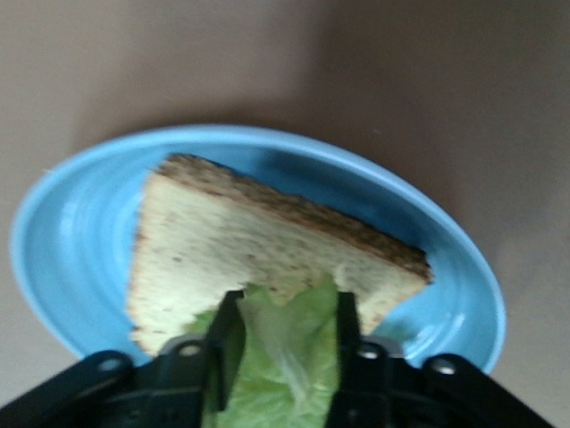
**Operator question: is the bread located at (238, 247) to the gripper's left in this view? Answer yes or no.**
yes

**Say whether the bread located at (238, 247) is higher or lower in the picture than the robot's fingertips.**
higher

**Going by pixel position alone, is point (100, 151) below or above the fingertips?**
above

